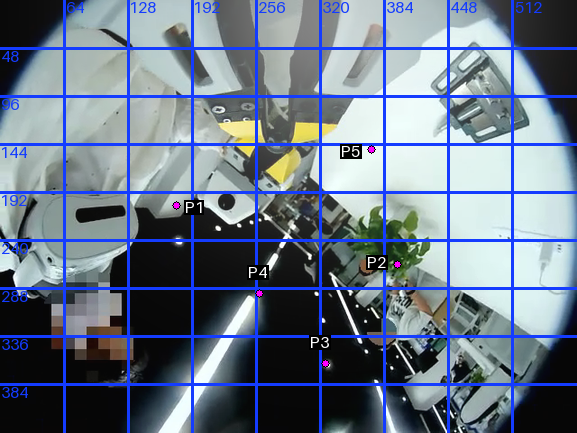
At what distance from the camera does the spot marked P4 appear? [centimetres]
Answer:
370 centimetres
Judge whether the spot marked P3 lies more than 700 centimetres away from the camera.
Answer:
Nope
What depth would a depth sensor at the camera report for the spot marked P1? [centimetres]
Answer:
287 centimetres
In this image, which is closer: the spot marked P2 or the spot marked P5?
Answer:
The spot marked P5
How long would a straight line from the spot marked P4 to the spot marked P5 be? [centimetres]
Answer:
364 centimetres
